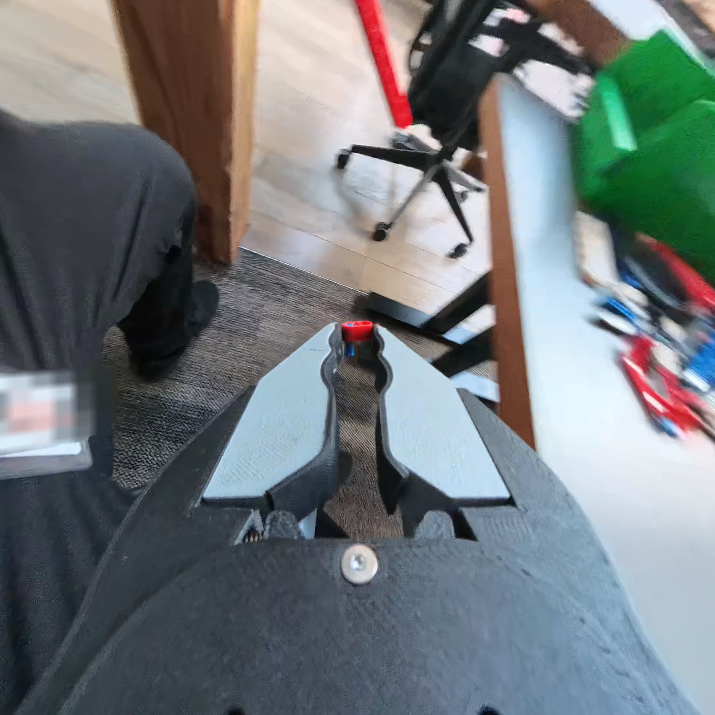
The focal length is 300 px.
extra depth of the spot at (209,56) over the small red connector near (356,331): 34.5 centimeters
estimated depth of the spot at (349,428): 86.8 centimeters
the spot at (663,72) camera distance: 36.1 centimeters
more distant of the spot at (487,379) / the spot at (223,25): The spot at (487,379)
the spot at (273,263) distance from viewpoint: 98.2 centimeters
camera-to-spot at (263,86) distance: 130.3 centimeters
